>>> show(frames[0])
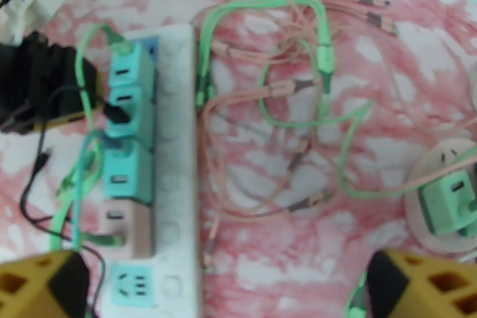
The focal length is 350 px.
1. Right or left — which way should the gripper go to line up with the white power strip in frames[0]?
left
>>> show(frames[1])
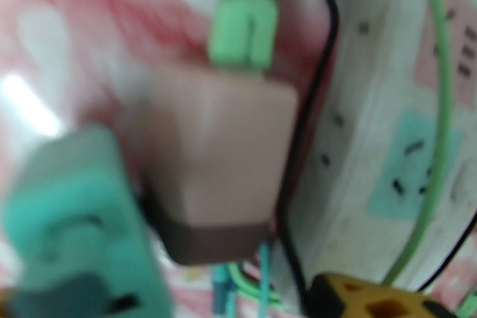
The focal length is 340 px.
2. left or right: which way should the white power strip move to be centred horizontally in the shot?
left
